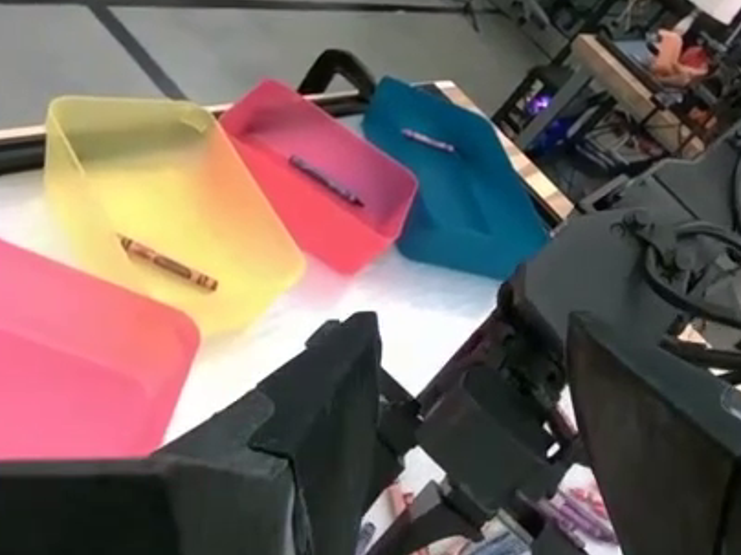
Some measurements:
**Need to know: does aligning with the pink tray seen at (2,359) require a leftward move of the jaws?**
yes

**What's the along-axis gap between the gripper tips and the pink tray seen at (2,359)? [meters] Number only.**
0.210

